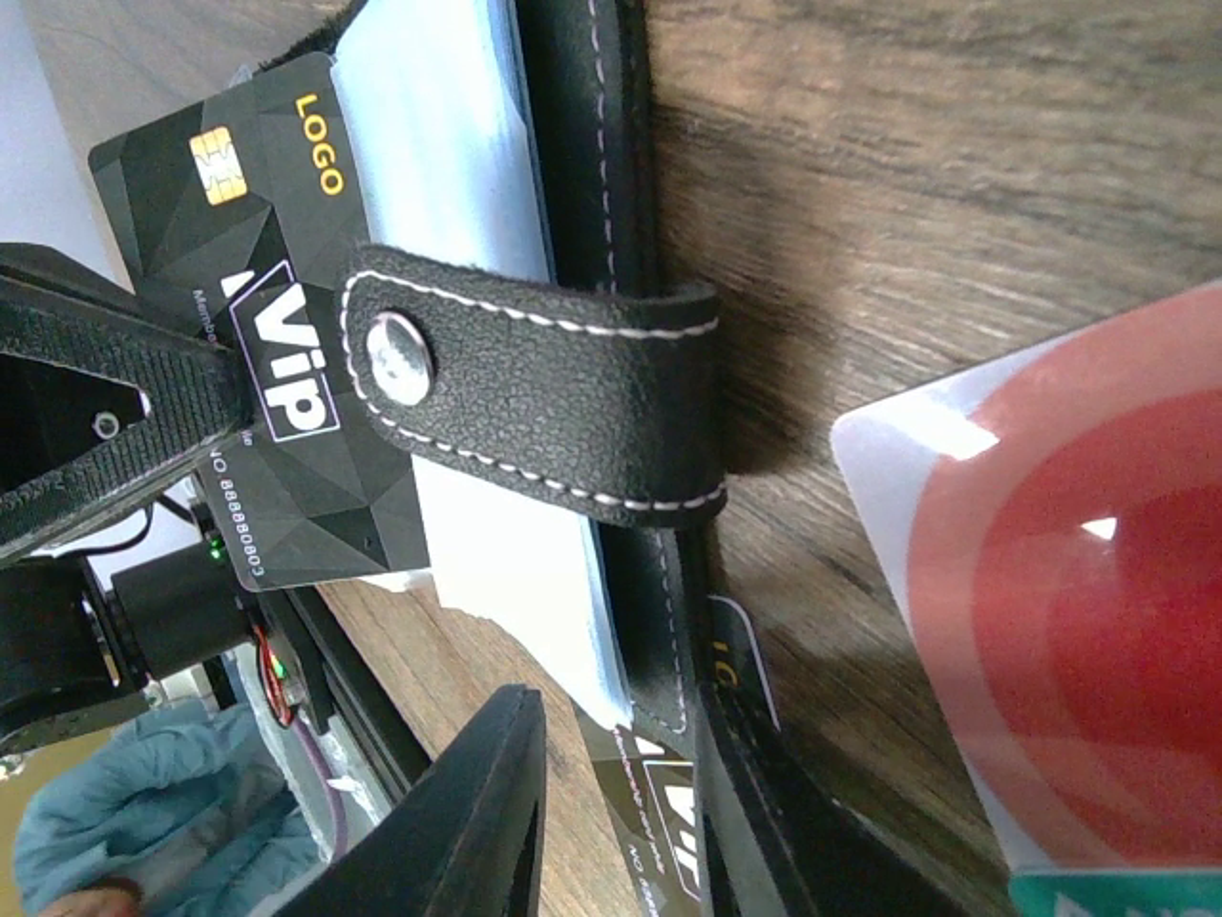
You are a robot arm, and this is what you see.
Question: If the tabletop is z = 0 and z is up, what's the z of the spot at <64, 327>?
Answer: 5.1cm.

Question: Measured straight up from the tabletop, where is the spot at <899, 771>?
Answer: 0.0cm.

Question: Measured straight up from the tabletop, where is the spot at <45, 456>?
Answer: 6.2cm.

